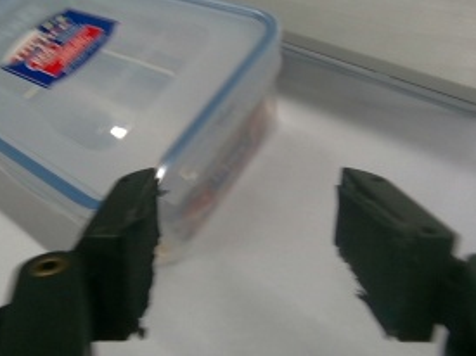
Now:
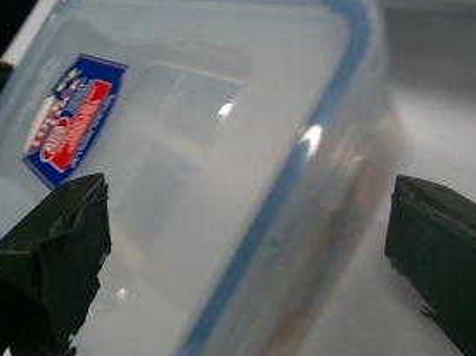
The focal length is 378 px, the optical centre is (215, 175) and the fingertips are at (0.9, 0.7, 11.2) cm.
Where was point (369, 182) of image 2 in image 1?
[258, 123]
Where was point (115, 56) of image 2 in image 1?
[103, 14]
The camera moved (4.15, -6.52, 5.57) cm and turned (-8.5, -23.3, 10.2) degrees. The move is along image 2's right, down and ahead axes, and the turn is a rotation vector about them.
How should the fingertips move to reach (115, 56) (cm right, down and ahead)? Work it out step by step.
Same point in image 1: (103, 14)
Lens distortion: small
Corrected for the turn = (103, 14) rotated by (8.5, 23.3, -10.2) degrees = (225, -37)
Shift in x = 225 - 115 = 110 px
Pixels from centre = 225 - 215 = 10 px
Depth = (focal length · move right - pixels from centre · move ahead) / shift = (378 · 4.15 - 10 · 5.57) / 110 = (1568.7 - 55.7) / 110 = 1513 / 110 = 13.8 cm
Right of the camera = (x - centre x) · depth / focal length = (115 - 215) · 13.8 / 378 = -3.7 cm
Down from the camera = (y - centre y) · depth / focal length = (56 - 175) · 13.8 / 378 = -4.3 cm
From the fingertips = (right, down, depth) - fingertips = (-3.7, -4.3, 13.8) - (0.9, 0.7, 11.2) = (-4.6, -5.0, 2.6) cm
Between the fingers? no
